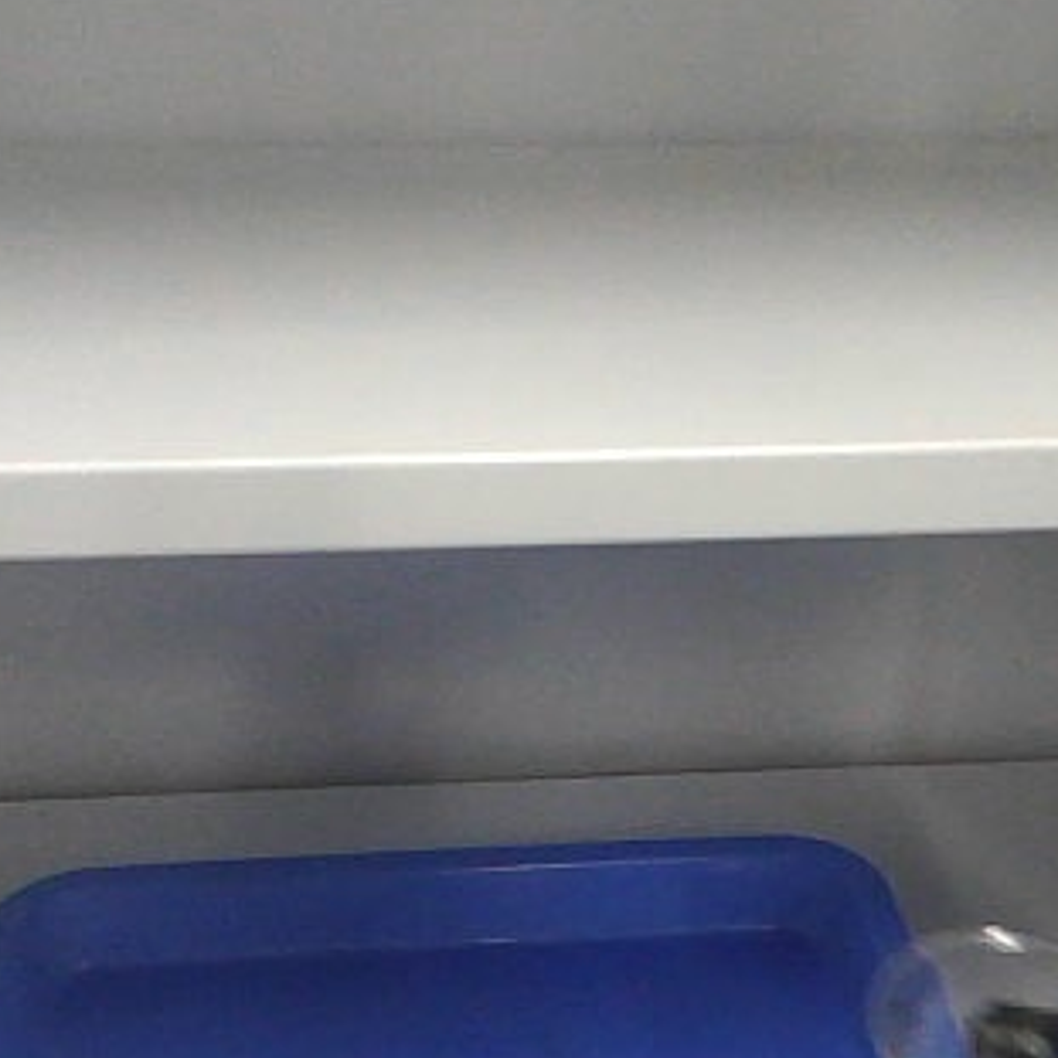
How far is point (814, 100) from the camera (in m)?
0.66
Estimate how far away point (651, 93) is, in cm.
64.8
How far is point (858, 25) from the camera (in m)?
0.64
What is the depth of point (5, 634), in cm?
72.2
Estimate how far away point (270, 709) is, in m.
0.74
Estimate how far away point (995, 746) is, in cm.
77.8
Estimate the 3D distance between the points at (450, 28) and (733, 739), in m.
0.33
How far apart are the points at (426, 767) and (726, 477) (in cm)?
45.6
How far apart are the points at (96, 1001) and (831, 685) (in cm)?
34.7
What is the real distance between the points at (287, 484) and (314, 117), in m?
0.37
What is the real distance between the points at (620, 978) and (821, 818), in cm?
14.4
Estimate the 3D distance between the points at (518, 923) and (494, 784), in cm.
13.0
